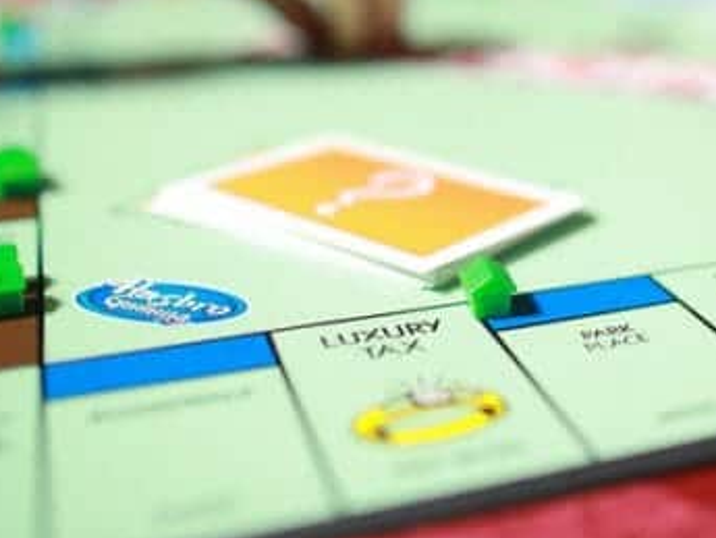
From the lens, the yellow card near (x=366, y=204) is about 29 centimeters away.
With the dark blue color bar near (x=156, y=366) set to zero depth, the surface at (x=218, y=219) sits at 5 centimeters.
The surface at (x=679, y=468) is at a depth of 22 centimeters.
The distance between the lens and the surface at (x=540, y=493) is 21 centimeters.
